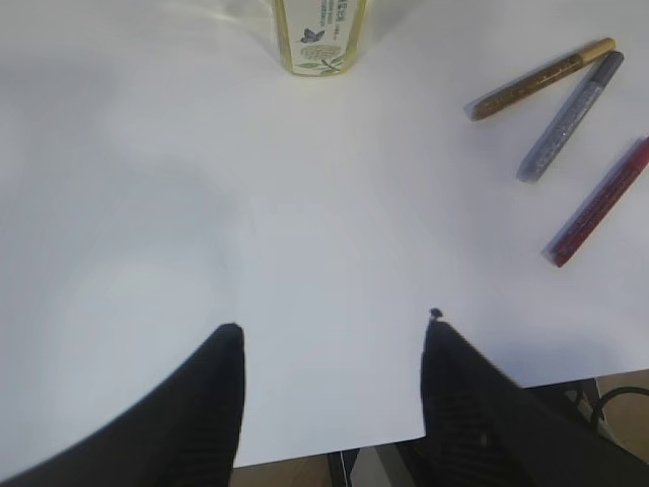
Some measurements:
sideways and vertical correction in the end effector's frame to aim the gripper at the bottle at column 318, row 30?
Move the gripper 0.008 m to the left and 0.075 m up.
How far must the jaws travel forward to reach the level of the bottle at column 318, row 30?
Something like 0.245 m.
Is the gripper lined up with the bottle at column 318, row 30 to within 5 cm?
no
